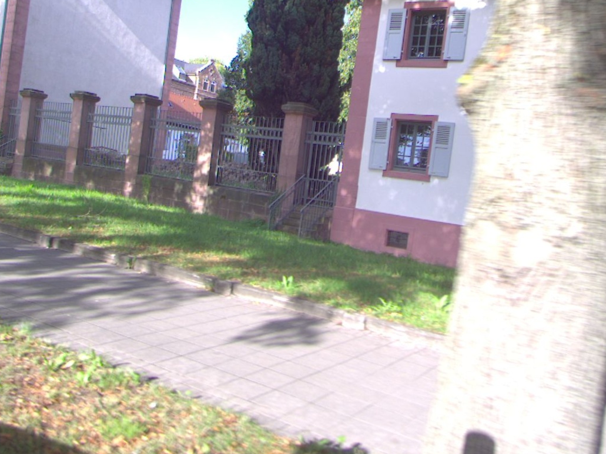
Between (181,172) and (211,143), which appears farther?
(181,172)

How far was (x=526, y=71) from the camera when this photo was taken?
187 centimetres

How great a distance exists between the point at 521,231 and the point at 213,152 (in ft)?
58.3

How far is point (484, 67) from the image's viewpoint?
79.7 inches

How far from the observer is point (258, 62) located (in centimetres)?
1797

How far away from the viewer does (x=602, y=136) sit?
179cm

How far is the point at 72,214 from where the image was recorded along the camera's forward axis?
11.9m

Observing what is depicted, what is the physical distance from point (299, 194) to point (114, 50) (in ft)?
58.2

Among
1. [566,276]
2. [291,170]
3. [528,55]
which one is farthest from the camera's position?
[291,170]

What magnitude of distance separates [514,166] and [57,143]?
29244mm

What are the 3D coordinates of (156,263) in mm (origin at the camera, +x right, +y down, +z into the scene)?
(-1960, 463, 7835)

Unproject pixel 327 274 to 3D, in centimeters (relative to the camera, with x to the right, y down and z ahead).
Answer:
(35, 66, 840)

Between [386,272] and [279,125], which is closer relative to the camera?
[386,272]

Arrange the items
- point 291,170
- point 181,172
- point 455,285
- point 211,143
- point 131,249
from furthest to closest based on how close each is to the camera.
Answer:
1. point 181,172
2. point 211,143
3. point 291,170
4. point 455,285
5. point 131,249

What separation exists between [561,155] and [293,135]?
1564 cm

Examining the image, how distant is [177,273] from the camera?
7553 millimetres

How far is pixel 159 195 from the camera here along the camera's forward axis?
20.3 meters

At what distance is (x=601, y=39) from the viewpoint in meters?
1.76

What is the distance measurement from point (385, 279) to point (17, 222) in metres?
6.20

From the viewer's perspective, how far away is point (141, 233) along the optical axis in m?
10.4

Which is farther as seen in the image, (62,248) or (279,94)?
(279,94)

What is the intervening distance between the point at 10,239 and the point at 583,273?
30.1ft

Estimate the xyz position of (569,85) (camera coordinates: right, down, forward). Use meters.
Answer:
(0.84, -0.43, 1.79)
